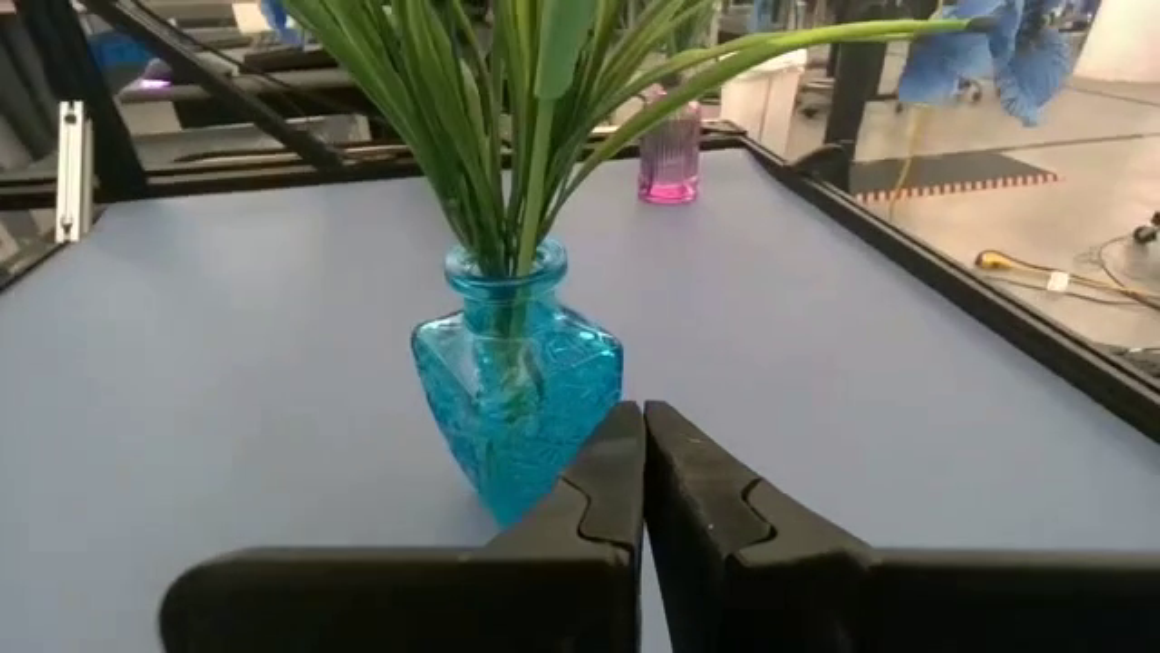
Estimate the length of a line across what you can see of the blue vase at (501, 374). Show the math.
Real span: about 7.5 cm
Edges: (433, 416), (590, 321)
Apparent span = sqrt((590 - 433)^2 + (416 - 321)^2) = 184 px
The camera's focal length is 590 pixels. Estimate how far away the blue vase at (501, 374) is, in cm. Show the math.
Depth = focal length * real span / apparent span = 590 * 7.5 / 184 = 24.0 cm
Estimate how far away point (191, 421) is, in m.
0.338
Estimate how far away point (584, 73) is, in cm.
18.0
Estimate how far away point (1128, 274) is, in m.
2.142
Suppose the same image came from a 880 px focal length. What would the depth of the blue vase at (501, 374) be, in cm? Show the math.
Depth = focal length * real span / apparent span = 880 * 7.5 / 184 = 35.9 cm
